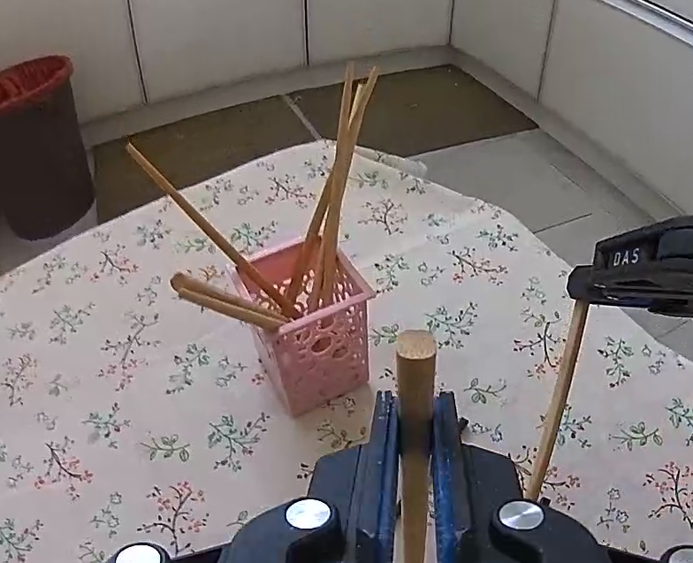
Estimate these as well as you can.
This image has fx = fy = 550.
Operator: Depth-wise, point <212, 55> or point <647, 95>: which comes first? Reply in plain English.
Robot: Looking at point <212, 55> and point <647, 95>, what sits nearer the lens is point <647, 95>.
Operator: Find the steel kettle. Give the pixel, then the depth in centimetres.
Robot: I can't spot any steel kettle.
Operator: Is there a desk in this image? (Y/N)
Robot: Y.
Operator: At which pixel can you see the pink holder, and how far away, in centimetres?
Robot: <323, 336>, 35.8cm
